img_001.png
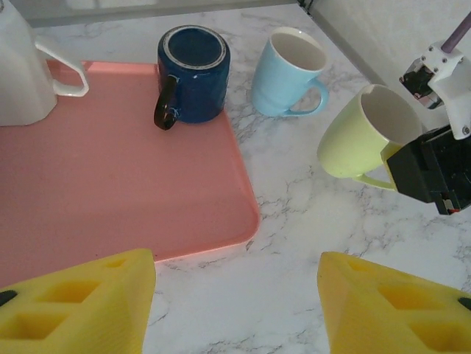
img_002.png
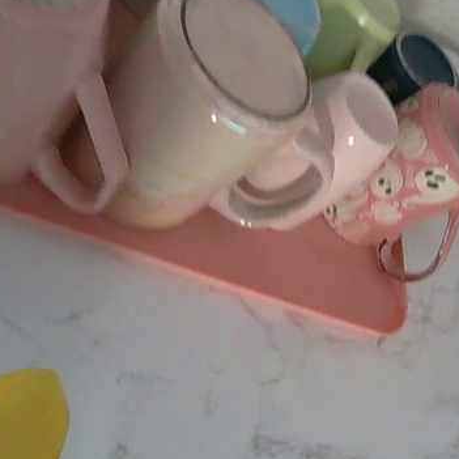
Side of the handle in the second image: left.
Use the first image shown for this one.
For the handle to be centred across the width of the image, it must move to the right.
